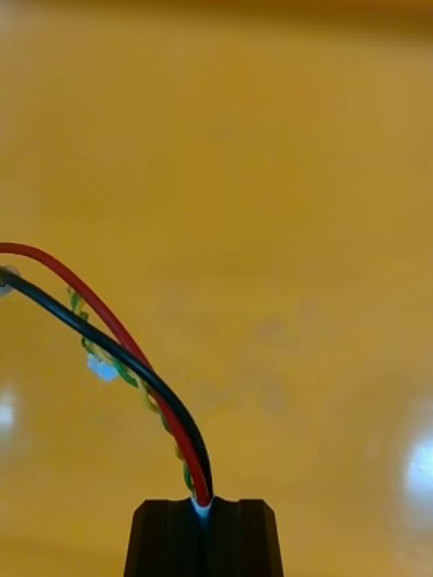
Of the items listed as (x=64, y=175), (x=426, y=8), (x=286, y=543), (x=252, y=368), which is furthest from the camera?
(x=286, y=543)

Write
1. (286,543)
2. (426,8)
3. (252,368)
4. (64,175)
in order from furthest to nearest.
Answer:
(286,543) → (252,368) → (64,175) → (426,8)

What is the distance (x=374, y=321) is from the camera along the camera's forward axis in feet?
0.682

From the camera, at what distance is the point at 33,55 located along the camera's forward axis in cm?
17.6

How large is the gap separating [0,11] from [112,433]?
0.513 feet

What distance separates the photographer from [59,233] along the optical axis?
0.654 ft

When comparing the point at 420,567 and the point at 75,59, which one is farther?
the point at 420,567

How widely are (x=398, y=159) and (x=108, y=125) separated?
9.5 cm

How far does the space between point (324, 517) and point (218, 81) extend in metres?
0.174

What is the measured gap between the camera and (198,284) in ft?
0.673

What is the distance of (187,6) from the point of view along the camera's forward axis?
0.556ft

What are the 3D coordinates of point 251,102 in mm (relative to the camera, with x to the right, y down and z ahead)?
(11, -59, 180)

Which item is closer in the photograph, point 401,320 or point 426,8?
point 426,8

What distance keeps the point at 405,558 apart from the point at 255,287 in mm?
136

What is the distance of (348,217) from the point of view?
0.194m

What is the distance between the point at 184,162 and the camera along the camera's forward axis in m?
0.188

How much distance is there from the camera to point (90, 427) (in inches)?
9.07

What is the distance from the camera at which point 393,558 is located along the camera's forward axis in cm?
25.0

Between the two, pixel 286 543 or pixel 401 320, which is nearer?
pixel 401 320

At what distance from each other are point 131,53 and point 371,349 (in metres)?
0.131

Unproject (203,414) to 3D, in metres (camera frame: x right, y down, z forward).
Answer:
(-0.005, 0.047, 0.226)

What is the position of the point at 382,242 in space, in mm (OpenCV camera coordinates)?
(56, -16, 197)
